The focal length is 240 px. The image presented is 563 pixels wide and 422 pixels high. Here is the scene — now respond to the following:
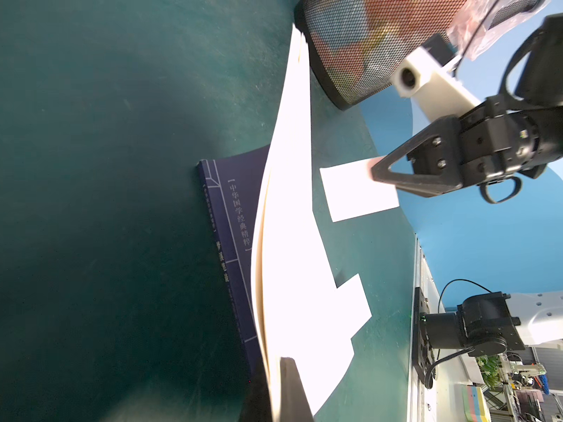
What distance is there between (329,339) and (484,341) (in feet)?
1.171

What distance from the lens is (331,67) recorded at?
1.186 ft

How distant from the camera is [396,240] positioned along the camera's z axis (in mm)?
501

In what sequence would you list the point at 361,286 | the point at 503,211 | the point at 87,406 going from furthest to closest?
the point at 503,211 > the point at 361,286 > the point at 87,406

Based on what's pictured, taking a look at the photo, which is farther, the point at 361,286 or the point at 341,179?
the point at 361,286

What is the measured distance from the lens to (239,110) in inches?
8.11

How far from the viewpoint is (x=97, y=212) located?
4.32 inches

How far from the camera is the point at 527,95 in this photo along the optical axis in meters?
0.214

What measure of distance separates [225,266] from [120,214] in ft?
0.205

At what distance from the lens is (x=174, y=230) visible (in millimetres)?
134

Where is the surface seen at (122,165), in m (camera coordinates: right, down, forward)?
(-0.082, -0.022, 0.123)

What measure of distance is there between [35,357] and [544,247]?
0.891m

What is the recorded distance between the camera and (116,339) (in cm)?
10.2

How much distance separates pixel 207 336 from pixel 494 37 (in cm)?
49.4

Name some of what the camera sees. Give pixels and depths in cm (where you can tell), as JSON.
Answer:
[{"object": "open book", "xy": [289, 237]}, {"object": "pale sticky note", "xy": [355, 196], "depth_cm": 25.0}]

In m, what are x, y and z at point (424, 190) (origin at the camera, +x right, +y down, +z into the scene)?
(0.143, -0.018, 0.238)

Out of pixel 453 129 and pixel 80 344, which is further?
pixel 453 129

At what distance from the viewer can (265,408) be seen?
0.067m
